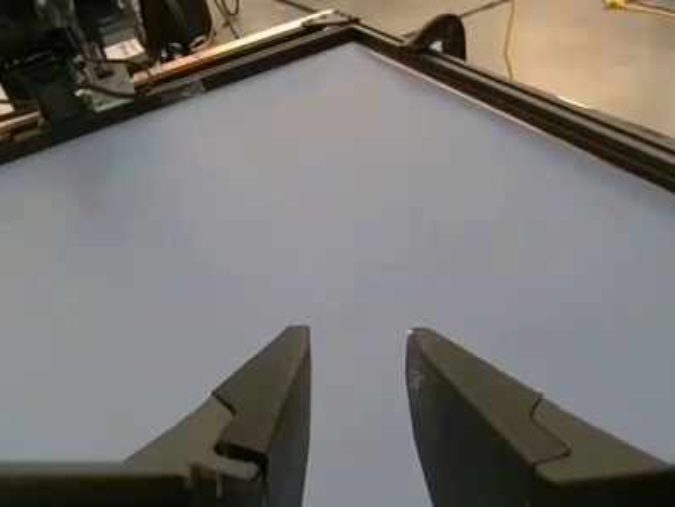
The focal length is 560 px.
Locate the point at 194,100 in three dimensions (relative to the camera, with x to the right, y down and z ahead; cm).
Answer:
(-17.2, -18.3, 65.2)

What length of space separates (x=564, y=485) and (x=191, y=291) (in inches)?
12.80

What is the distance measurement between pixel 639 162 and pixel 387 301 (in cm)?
19.8

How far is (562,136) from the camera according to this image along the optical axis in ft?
1.401

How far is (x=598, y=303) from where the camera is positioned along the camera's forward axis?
28.4cm

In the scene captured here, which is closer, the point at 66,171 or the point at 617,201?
the point at 617,201

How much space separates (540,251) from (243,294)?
17.9 centimetres

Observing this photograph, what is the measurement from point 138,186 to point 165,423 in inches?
11.17

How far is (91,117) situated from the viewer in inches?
23.50

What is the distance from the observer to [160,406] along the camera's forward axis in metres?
0.281

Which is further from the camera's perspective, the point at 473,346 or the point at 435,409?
the point at 473,346

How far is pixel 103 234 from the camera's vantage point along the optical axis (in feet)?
1.424

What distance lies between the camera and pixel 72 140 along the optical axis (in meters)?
0.604

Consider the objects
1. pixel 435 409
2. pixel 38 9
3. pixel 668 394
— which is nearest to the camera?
pixel 435 409

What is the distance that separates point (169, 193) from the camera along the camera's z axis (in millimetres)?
471

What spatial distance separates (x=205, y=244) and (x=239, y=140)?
171mm

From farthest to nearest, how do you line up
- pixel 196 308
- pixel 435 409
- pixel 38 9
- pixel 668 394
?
pixel 38 9 → pixel 196 308 → pixel 668 394 → pixel 435 409

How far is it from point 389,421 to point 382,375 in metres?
0.029

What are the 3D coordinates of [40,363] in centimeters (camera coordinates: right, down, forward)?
(-18.2, 6.7, 32.5)

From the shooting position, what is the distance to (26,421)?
28.8cm

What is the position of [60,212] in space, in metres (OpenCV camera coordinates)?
(-0.249, -0.037, 0.480)

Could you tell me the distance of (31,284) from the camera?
39.5 centimetres

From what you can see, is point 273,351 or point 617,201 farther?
point 617,201
